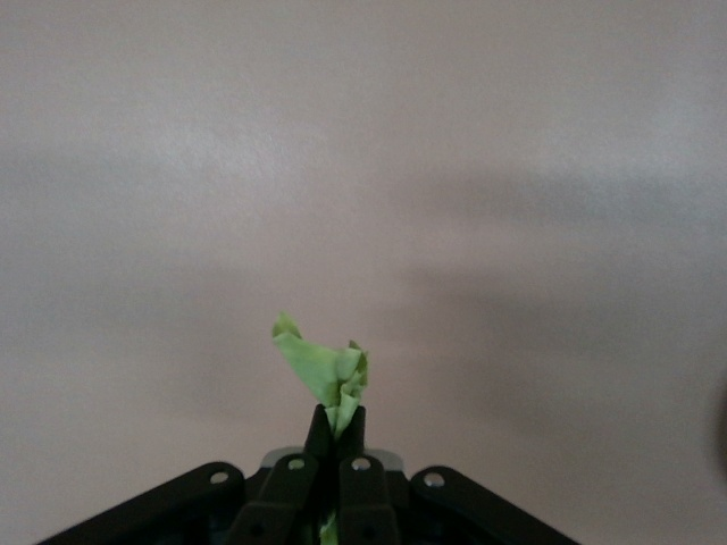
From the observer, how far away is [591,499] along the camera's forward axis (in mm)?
349

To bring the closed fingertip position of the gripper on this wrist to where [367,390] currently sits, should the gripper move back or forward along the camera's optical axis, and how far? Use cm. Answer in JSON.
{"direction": "forward", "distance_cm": 17.1}

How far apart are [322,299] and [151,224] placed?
0.133 meters

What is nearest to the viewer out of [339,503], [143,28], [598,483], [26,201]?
[339,503]

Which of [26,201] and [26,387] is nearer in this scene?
[26,201]

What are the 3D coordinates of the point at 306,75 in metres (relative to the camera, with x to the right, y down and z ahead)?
(-0.040, -0.132, 0.287)

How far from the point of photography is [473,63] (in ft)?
0.921

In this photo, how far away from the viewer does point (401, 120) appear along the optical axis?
0.954 ft

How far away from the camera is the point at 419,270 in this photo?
0.313 m

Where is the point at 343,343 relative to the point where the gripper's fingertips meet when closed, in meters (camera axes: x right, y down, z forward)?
(-0.007, -0.013, 0.163)

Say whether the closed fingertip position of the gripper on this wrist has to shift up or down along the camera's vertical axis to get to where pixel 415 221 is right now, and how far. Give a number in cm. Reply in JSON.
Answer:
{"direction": "up", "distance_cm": 10.1}

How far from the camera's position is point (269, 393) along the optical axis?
1.113 feet

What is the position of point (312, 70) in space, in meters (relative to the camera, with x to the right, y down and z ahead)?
(-0.035, -0.135, 0.286)

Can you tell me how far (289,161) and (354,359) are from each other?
0.198 m

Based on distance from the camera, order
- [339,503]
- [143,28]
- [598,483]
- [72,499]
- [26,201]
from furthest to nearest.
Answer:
1. [72,499]
2. [598,483]
3. [26,201]
4. [143,28]
5. [339,503]

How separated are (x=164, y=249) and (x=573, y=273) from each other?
0.292 m

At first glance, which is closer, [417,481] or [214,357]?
[417,481]

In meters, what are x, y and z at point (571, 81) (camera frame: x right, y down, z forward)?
(0.132, -0.126, 0.281)

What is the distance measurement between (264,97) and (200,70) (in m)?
0.045

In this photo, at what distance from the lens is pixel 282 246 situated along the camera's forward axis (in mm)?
313

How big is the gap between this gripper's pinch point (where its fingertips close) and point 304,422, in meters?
0.190

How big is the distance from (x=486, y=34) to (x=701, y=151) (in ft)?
0.528

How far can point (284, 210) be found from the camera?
1.008ft

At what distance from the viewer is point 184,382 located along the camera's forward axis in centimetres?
34.0

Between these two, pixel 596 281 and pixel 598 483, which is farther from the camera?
pixel 598 483

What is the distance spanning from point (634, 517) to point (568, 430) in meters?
0.097

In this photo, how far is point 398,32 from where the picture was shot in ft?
0.914
